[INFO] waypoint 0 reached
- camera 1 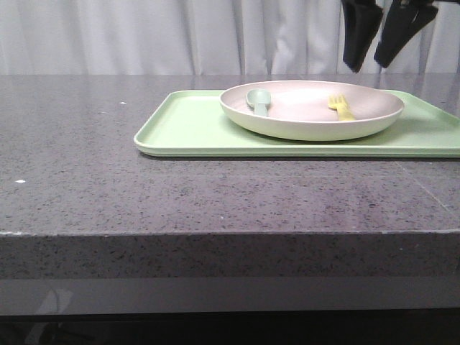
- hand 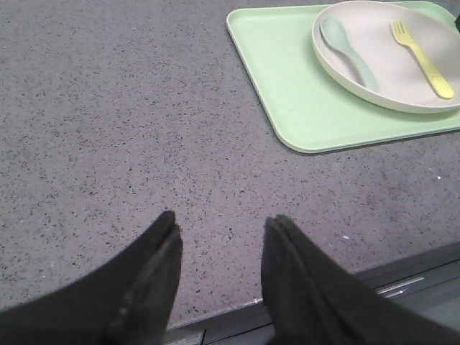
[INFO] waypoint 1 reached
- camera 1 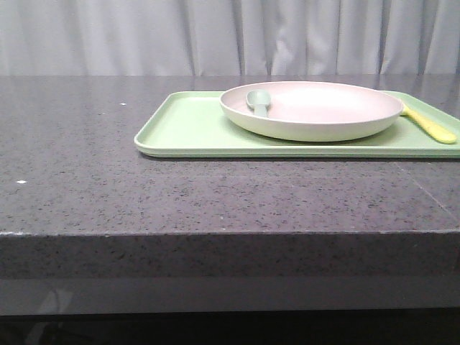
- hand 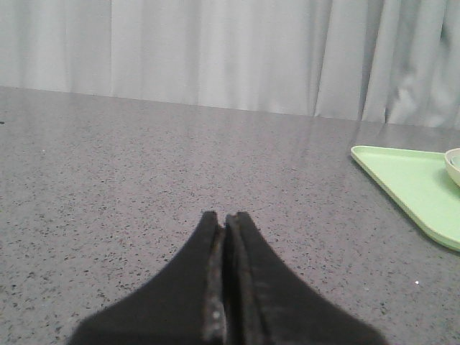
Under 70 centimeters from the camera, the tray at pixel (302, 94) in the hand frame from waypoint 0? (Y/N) Y
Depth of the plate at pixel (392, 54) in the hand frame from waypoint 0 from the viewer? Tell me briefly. I'd estimate 49.2 centimeters.
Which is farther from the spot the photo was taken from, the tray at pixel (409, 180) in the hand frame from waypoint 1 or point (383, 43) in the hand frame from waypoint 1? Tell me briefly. I'd go with point (383, 43) in the hand frame from waypoint 1.
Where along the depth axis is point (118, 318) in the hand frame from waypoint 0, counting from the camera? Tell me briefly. 6.4 centimeters from the camera.
